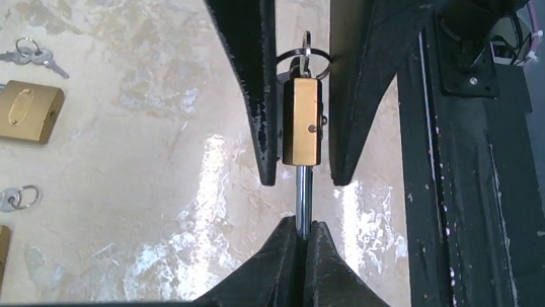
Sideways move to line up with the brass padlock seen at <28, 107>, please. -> left 10.4 inches
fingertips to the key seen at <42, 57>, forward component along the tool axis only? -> roughly 10.4 inches
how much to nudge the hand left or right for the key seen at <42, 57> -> left 10.9 inches
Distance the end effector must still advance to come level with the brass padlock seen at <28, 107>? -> roughly 7.8 inches
